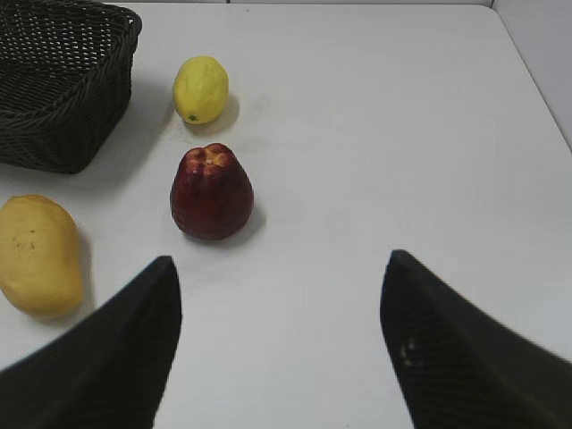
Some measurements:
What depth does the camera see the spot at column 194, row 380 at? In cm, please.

around 31.3 centimetres

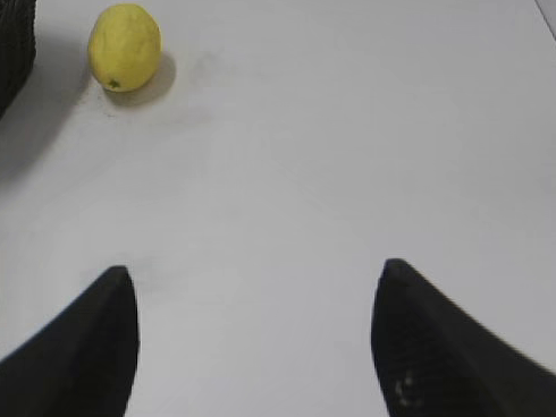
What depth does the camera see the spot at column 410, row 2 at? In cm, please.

around 54.0 centimetres

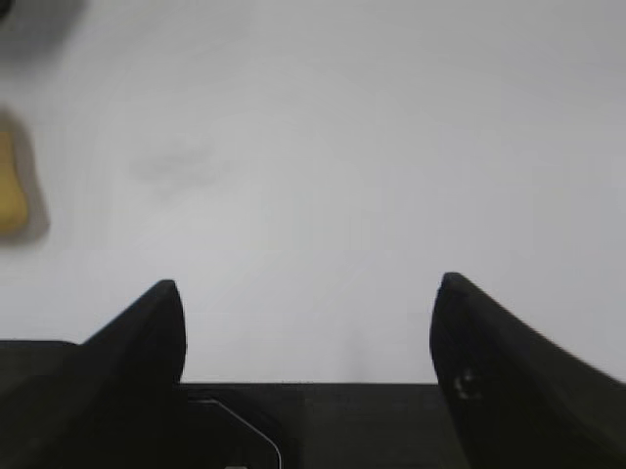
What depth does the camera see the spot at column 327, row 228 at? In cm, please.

around 30.6 centimetres

